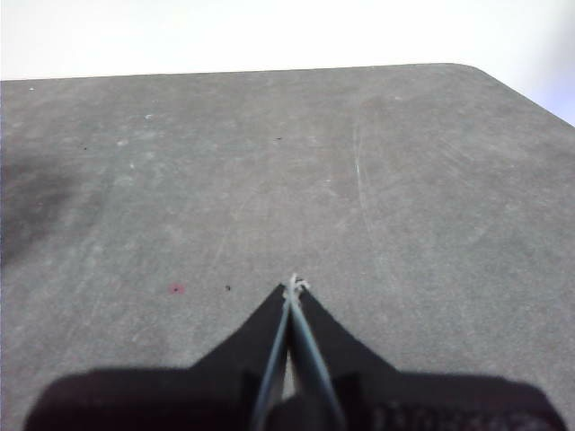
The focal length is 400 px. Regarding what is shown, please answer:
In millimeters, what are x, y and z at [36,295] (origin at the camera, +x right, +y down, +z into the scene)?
(-180, 57, 283)

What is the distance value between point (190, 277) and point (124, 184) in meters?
0.161

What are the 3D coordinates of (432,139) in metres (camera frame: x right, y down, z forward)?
(0.166, -0.090, 0.488)

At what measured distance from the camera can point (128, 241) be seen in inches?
13.07

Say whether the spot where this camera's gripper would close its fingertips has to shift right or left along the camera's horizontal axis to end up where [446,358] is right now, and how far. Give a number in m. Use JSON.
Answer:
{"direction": "right", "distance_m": 0.091}

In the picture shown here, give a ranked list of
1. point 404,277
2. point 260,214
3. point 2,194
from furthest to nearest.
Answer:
point 2,194, point 260,214, point 404,277

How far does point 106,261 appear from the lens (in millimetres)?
311

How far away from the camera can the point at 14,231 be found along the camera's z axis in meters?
0.342

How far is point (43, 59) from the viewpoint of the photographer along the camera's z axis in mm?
660

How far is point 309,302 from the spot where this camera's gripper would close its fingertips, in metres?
0.021

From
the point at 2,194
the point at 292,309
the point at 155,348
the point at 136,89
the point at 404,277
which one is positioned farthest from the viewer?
the point at 136,89

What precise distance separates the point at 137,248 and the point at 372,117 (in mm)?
355

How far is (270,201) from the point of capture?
38.0cm

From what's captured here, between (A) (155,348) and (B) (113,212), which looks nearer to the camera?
(A) (155,348)

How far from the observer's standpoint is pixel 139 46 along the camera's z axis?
2.166 feet

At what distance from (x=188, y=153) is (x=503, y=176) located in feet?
1.110

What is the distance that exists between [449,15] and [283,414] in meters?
0.737

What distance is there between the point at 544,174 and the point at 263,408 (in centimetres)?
43.6

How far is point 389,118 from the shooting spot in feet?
1.776

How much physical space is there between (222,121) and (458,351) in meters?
0.404

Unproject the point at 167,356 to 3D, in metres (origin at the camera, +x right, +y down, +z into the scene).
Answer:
(-0.076, 0.086, 0.243)

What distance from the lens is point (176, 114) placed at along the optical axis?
556 mm

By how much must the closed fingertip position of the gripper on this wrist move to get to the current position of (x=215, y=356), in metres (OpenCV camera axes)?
(-0.016, 0.003, -0.050)

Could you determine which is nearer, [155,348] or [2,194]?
[155,348]

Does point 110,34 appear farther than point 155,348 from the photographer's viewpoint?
Yes

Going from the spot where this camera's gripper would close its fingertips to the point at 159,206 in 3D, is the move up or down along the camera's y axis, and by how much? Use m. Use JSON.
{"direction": "up", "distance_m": 0.032}

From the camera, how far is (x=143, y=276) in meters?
0.298
